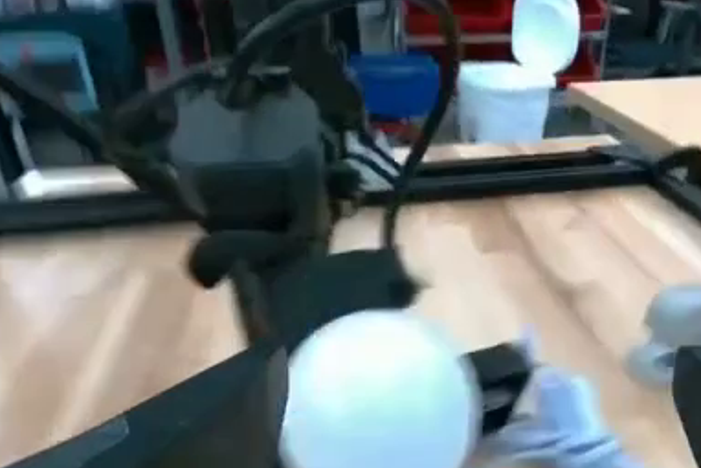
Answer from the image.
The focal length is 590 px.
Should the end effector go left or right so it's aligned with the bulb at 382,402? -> Aligning the TCP with the bulb at 382,402 requires a shift to the left.
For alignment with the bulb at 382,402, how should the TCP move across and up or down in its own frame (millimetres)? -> Aligning the claw with the bulb at 382,402 in the gripper's frame takes 21 mm left and 34 mm down.
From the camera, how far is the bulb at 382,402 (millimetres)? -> From where the picture was taken, the bulb at 382,402 is about 154 mm away.
